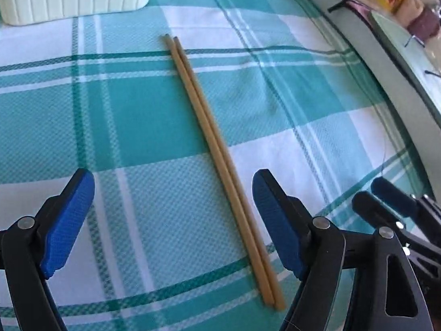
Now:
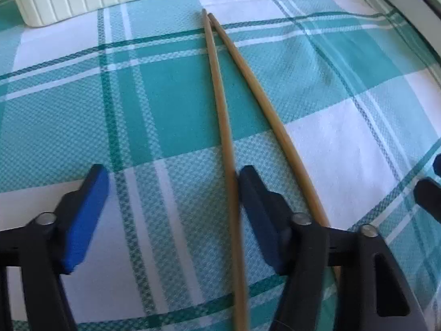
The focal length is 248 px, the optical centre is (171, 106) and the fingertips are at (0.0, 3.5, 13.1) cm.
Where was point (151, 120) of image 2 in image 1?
[114, 133]
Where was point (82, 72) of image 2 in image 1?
[55, 80]
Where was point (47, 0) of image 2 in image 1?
[28, 1]
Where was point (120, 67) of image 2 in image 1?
[90, 79]
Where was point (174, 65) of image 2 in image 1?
[137, 83]
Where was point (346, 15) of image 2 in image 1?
[301, 50]
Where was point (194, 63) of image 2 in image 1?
[155, 84]
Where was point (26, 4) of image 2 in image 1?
[7, 2]
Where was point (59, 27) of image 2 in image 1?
[35, 29]
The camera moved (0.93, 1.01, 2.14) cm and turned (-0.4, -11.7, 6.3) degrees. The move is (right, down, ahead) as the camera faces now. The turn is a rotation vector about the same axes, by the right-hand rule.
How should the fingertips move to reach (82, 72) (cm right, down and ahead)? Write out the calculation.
Same point in image 1: (55, 80)
Lens distortion: too large to triangulate
Estimated depth ≈ 16.4 cm
Right of the camera ≈ -6.2 cm
Down from the camera ≈ -2.4 cm
From the fingertips = (right, down, depth) - fingertips = (-6.2, -2.4, 16.4) - (0.0, 3.5, 13.1) = (-6.2, -5.9, 3.3) cm
Would the fingertips close on that exact spot? no
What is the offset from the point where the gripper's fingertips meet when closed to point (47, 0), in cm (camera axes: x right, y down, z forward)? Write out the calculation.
Same point in image 1: (28, 1)
Lens distortion: too large to triangulate
Estimated depth ≈ 18.0 cm
Right of the camera ≈ -10.7 cm
Down from the camera ≈ -9.2 cm
From the fingertips = (right, down, depth) - fingertips = (-10.7, -9.2, 18.0) - (0.0, 3.5, 13.1) = (-10.7, -12.7, 4.9) cm
Would the fingertips close on that exact spot? no
